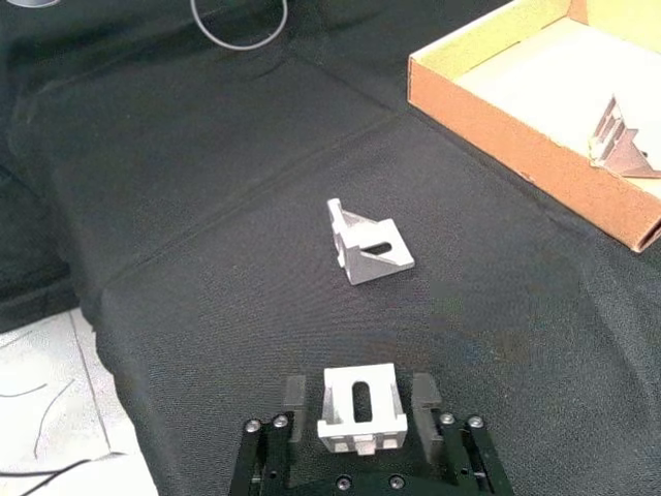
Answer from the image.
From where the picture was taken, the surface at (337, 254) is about 0.254 m away.
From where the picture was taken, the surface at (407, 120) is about 0.321 m away.
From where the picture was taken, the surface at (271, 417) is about 0.201 m away.
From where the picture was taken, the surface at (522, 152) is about 0.263 m away.
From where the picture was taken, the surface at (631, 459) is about 0.176 m away.
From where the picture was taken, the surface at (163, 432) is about 0.204 m away.
